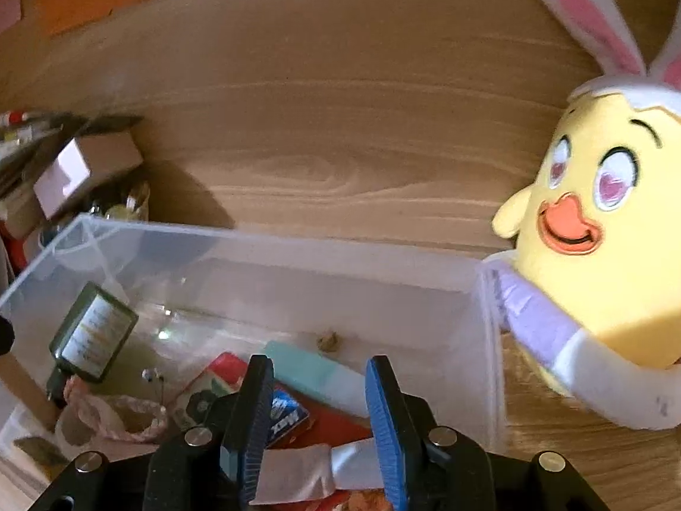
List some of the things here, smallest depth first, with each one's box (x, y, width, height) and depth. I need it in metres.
white tube: [251, 438, 133, 67], 0.124 m
dark green bottle: [46, 281, 92, 126], 0.181 m
red snack packet: [168, 353, 69, 77], 0.190 m
white cardboard box: [34, 131, 109, 88], 0.222 m

